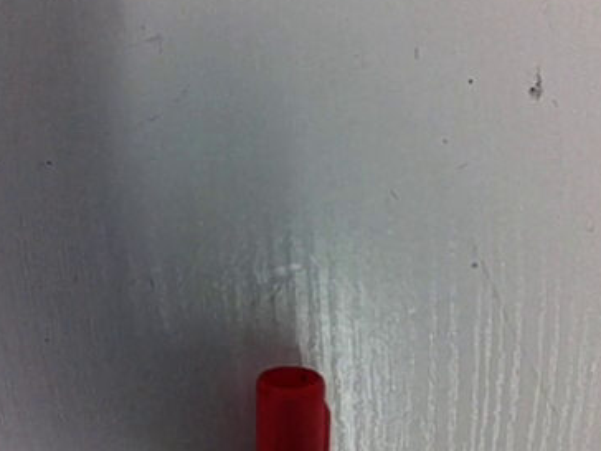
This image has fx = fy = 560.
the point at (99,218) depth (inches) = 3.3
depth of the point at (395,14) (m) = 0.092
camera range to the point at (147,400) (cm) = 8.9
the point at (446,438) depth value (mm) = 103
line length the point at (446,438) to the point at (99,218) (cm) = 7.7
